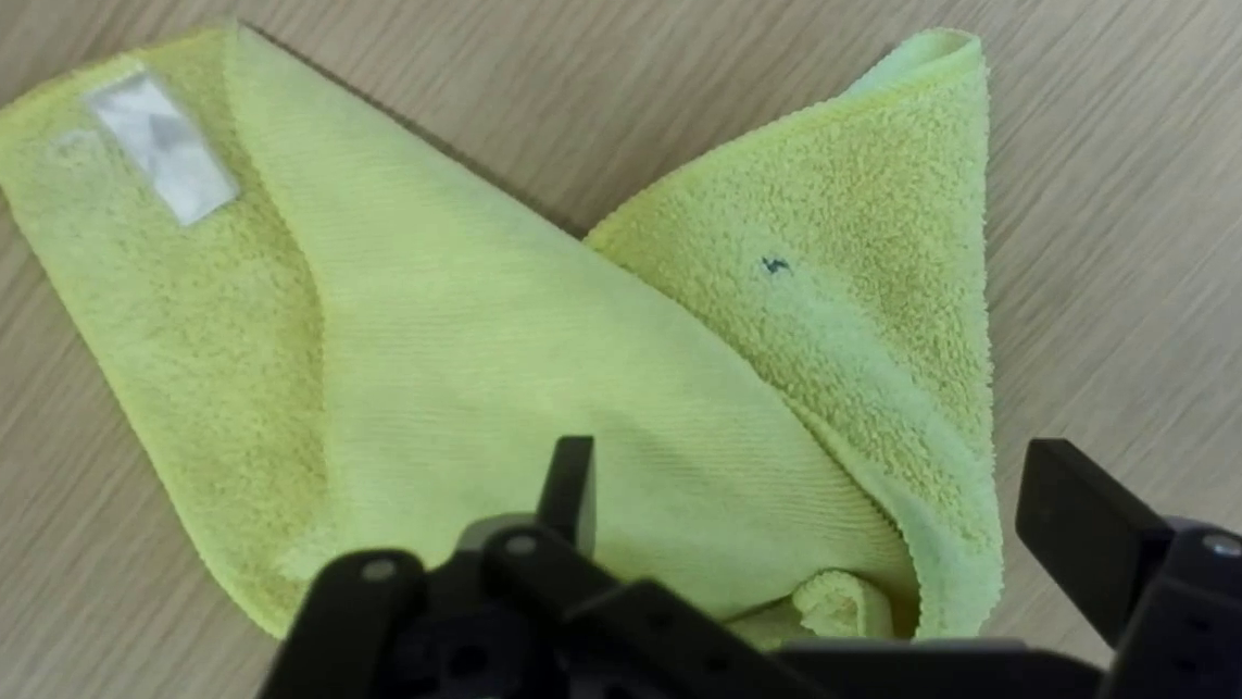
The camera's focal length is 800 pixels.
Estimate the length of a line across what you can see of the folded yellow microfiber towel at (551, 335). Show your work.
Actual span: about 24.4 cm
Edges: (81, 333), (989, 338)
Span in the image = sqrt((989 - 81)^2 + (338 - 333)^2) = 908 px
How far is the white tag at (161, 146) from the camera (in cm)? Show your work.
Actual span: about 1.8 cm
Edges: (137, 166), (192, 122)
Span in the image = sqrt((192 - 137)^2 + (166 - 122)^2) = 70 px
Distance from the camera = focal length * actual span / span in the image = 800 * 1.8 / 70 = 20.6 cm
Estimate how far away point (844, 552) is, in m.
0.195
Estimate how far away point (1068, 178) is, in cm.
23.0
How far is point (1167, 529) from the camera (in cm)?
12.4
